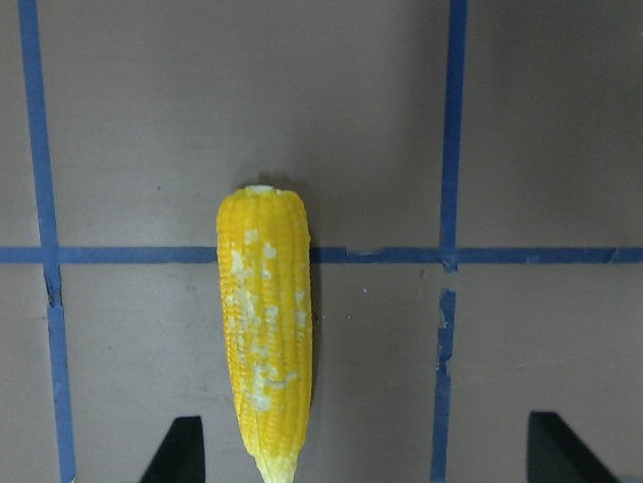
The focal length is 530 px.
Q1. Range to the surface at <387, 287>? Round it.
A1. 33 cm

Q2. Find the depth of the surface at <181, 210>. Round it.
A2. 31 cm

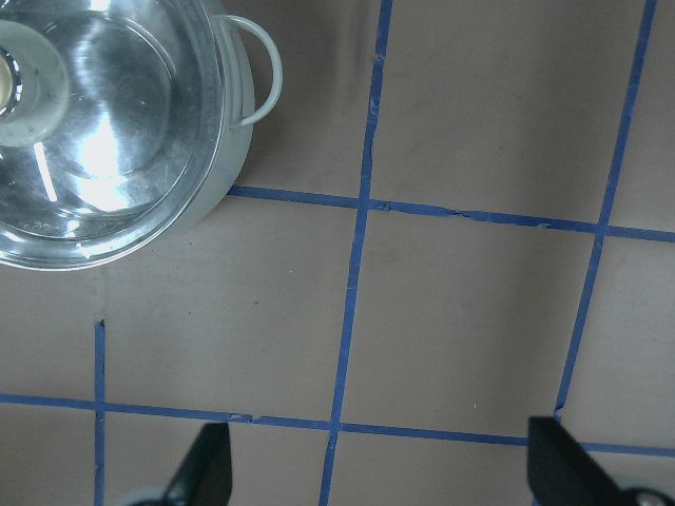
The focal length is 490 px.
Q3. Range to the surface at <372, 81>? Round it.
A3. 44 cm

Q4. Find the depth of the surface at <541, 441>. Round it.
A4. 13 cm

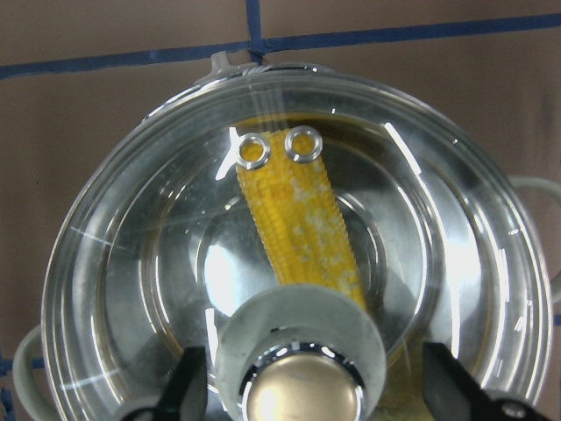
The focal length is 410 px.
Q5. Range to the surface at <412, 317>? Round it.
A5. 27 cm

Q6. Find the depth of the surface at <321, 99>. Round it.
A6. 20 cm

